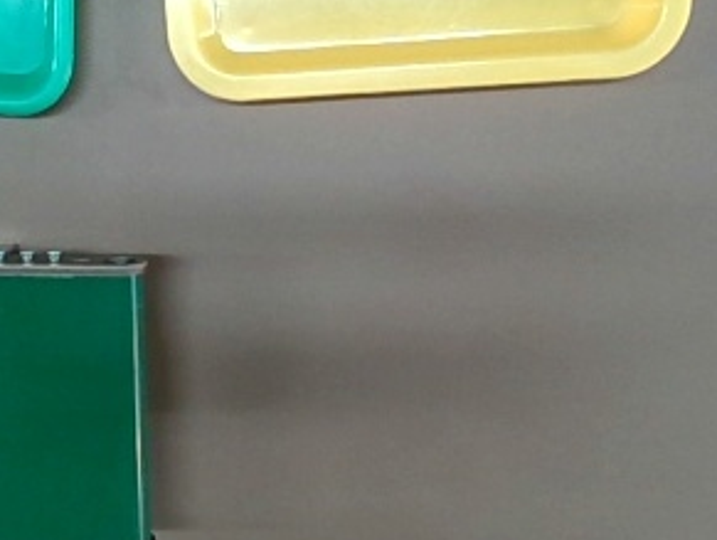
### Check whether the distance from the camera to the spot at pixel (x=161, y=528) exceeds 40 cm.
Yes

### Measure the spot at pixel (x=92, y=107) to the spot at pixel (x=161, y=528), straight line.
The distance is about 25.4 cm.

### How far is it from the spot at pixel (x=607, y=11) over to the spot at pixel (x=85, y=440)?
Around 35.4 cm, point to point.

